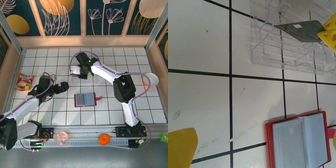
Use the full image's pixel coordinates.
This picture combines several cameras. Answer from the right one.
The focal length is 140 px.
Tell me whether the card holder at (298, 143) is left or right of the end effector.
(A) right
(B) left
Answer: A
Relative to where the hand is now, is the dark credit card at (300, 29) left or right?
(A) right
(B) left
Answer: A
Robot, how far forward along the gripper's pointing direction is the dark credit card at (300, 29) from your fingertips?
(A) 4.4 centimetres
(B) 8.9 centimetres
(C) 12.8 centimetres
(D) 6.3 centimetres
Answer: C
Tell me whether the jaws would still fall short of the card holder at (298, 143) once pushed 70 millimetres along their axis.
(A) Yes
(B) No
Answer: A
